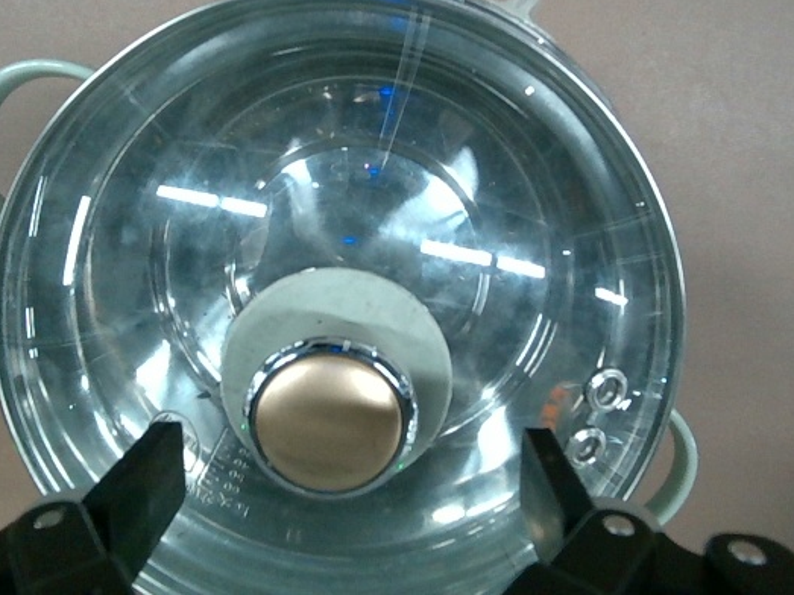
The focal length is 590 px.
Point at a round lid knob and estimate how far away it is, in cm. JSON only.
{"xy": [327, 413], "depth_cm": 14.4}
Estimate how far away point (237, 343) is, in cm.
15.9
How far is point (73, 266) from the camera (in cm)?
21.3
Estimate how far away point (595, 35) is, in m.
0.313
